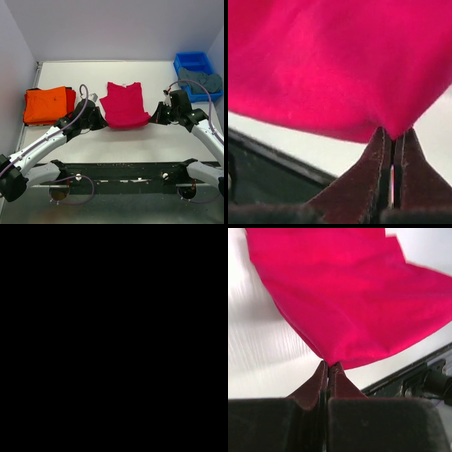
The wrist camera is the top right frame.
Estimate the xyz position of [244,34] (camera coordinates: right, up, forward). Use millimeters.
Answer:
(-59, 49, 264)

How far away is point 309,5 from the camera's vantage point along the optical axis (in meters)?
0.26

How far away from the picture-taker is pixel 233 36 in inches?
10.35

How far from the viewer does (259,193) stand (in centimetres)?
51.8

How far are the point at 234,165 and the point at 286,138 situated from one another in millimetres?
118

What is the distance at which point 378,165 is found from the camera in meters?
0.10

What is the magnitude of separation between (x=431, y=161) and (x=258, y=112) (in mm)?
174

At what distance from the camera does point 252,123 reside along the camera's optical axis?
482mm

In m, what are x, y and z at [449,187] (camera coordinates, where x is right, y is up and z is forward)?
(0.024, -0.017, 0.088)

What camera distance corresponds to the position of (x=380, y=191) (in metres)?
0.09

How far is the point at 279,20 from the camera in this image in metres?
0.27

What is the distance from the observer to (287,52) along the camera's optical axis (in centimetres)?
22.9

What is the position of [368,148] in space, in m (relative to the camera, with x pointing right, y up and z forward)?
(0.009, -0.011, 0.123)

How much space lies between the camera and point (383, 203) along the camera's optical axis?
0.275 ft
